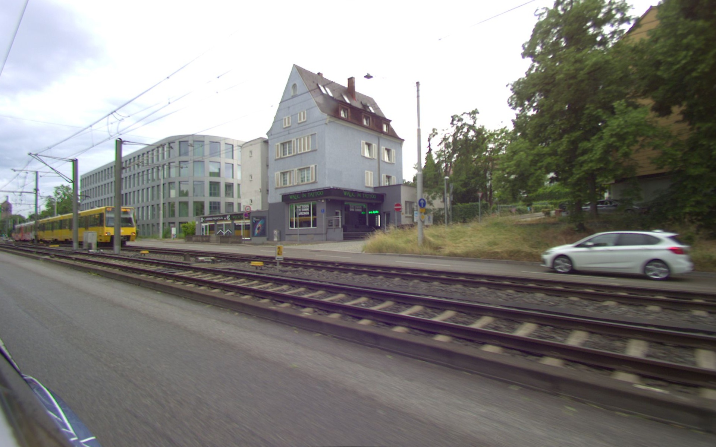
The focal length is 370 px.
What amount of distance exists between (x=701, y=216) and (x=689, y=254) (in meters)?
8.26

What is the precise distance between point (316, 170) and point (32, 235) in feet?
183

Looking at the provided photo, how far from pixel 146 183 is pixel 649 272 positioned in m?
80.3

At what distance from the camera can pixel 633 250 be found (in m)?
12.0

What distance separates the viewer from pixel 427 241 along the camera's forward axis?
22560 mm

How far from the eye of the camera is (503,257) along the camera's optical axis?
1815 cm

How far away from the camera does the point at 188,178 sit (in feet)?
216

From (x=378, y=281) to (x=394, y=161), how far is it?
3416cm

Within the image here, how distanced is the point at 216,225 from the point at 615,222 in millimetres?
41946

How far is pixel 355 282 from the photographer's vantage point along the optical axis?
10.6 m

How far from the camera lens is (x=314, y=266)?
52.6ft

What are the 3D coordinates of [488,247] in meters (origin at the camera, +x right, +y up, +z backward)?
(6.84, -1.25, -18.69)

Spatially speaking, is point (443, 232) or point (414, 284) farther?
point (443, 232)

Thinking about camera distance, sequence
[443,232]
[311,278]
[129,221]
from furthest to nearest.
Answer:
[129,221] → [443,232] → [311,278]

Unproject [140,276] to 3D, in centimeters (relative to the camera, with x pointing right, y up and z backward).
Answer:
(-663, -164, -1163)

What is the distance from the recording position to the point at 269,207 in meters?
47.9

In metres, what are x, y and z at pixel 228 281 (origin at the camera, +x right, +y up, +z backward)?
(-3.57, -1.67, -10.70)

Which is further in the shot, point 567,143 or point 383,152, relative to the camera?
point 383,152

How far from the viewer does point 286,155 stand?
42.1 m

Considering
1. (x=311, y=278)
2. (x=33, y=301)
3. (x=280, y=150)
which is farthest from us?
(x=280, y=150)

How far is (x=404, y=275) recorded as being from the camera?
10995 mm

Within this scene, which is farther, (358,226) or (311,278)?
(358,226)

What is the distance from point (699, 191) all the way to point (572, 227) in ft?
18.2
